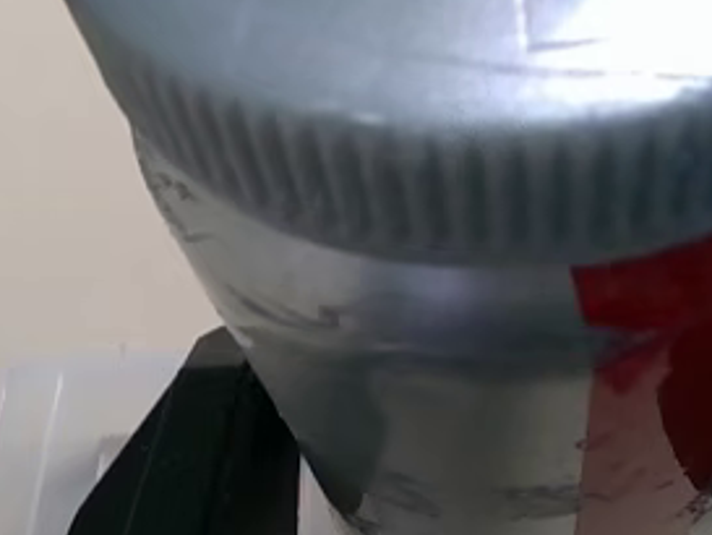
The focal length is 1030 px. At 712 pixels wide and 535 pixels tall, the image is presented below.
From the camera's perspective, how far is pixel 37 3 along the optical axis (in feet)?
1.332

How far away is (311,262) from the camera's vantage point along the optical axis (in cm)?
6.6

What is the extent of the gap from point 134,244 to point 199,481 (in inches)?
9.26

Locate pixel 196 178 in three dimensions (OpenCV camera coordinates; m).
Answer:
(-0.010, -0.006, 0.066)

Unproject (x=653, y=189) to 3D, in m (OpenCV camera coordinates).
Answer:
(0.017, -0.004, 0.057)

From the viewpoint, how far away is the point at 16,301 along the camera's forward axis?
0.317 m

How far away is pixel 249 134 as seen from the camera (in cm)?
5.9

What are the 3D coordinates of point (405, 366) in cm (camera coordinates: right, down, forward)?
(0.4, 0.7, 7.4)

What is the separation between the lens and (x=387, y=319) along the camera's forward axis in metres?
0.069

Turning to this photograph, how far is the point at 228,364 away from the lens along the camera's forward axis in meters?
0.113

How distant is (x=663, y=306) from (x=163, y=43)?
35 mm

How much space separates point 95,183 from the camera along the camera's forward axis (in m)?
0.343

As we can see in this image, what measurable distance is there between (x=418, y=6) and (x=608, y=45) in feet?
0.035

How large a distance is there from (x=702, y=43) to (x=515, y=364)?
2.6 centimetres

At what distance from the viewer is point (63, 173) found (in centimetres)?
34.8

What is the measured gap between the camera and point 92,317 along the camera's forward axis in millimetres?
311
